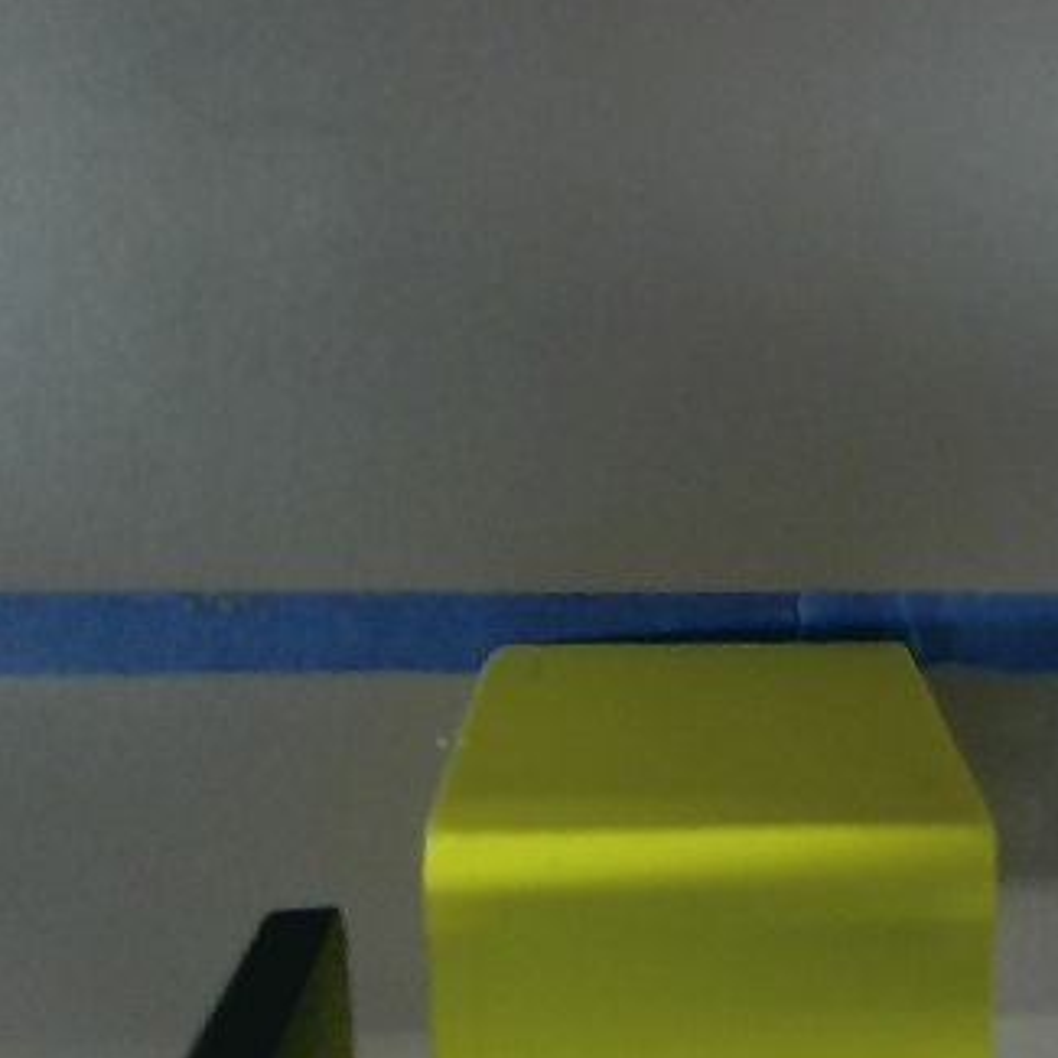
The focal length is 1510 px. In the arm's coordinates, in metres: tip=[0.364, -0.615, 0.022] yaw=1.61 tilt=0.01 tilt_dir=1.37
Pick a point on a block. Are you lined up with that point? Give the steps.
Block: pixel (711, 861)
Where the gripper would land: (796, 934)
Gap right in the picture ≈ -0.009 m
Gap up in the picture ≈ 0.020 m
Picture right, in the arm's axes = (cos(yaw), sin(yaw)) = (cos(1.61), sin(1.61)) = (-0.039, 0.999)
Picture up, in the arm's axes = (-sin(yaw), cos(yaw)) = (-0.999, -0.039)
Move = gap right × picture right + gap up × picture up = -0.009 × (-0.039, 0.999) + 0.020 × (-0.999, -0.039) = (-0.020, -0.010) m
Target = tip + move = (0.364, -0.615) + (-0.020, -0.010) = (0.344, -0.625) m
Distance to move = √((-0.020)² + (-0.010)²) = 0.022 m
Lined up (within 0.02 m)? 0.022 ≥ 0.02, so no
